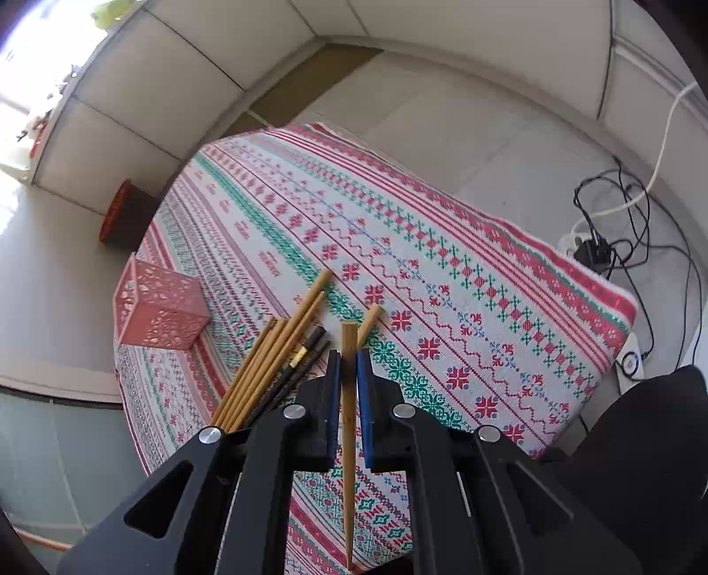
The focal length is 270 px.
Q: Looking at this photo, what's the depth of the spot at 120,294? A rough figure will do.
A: Looks like 0.24 m.
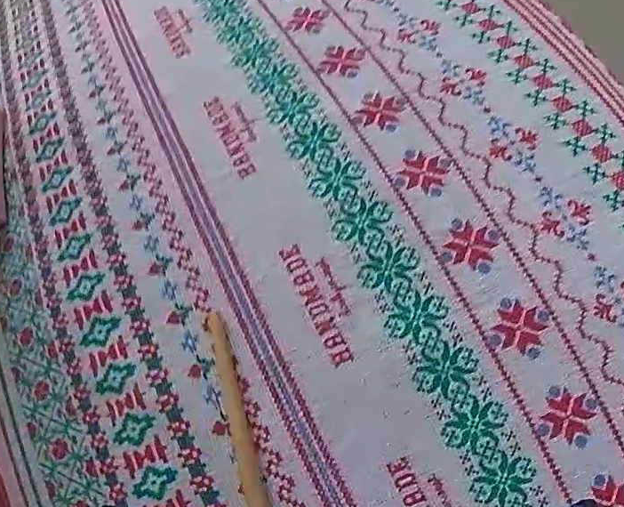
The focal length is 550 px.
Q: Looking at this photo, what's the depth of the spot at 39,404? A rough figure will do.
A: Looks like 0.17 m.
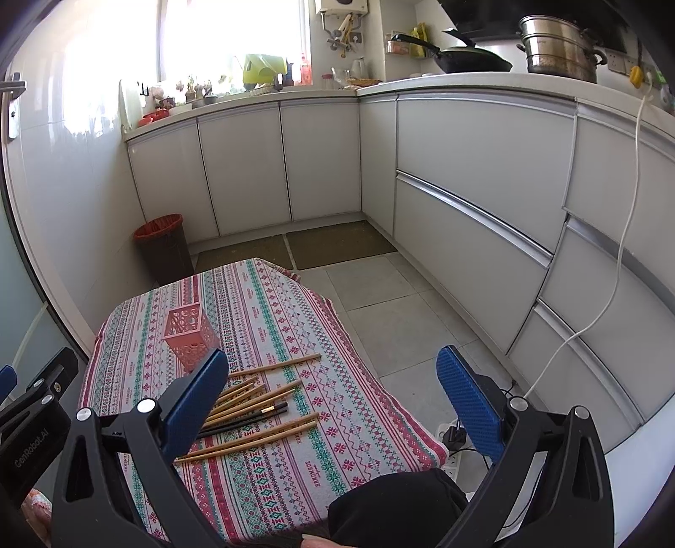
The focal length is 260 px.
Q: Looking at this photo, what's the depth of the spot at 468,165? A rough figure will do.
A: Looks like 0.58 m.
